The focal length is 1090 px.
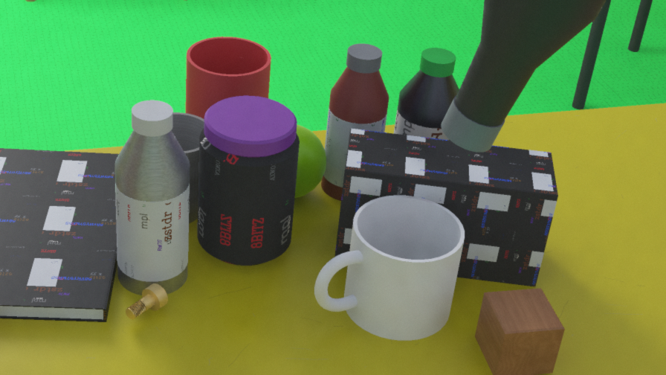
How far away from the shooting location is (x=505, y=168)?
0.882 meters

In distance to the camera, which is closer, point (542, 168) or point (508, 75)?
point (508, 75)

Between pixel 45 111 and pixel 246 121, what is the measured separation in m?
1.504

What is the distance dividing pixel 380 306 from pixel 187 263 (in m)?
0.162

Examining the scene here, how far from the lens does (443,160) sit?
884mm

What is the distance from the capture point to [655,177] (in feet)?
3.514

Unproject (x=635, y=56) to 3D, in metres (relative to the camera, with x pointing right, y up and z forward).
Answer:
(0.759, 0.329, 2.728)

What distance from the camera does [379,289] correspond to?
32.19 inches

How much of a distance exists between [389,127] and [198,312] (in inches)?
13.55

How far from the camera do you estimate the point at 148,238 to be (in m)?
0.824

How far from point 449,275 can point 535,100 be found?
1.728 m

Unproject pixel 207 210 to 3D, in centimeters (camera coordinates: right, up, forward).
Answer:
(-10.2, -1.9, 87.7)

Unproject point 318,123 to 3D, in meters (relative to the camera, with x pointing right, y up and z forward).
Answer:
(-0.031, 0.135, 2.316)

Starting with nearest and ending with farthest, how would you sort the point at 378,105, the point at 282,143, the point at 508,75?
the point at 508,75, the point at 282,143, the point at 378,105

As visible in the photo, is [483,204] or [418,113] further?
[418,113]

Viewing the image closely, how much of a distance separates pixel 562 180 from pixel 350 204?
0.271m

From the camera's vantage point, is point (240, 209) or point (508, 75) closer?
point (508, 75)

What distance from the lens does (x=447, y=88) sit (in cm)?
94.3

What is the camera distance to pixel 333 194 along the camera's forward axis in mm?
989

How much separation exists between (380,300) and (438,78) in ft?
0.724

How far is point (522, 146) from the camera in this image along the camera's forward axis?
43.22 inches

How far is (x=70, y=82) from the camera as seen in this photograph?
2.364 metres

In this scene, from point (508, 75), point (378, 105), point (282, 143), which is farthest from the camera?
point (378, 105)
